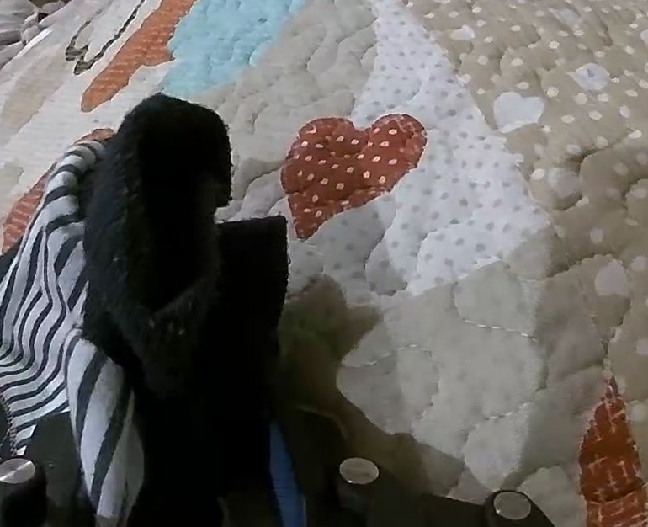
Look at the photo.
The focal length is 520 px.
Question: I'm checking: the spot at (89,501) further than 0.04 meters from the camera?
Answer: yes

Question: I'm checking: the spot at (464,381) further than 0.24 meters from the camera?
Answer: no

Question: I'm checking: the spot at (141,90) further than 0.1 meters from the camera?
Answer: yes

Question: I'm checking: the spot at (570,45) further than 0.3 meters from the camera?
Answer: no

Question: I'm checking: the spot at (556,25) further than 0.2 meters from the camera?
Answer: no

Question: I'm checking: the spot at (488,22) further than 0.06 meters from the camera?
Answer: yes

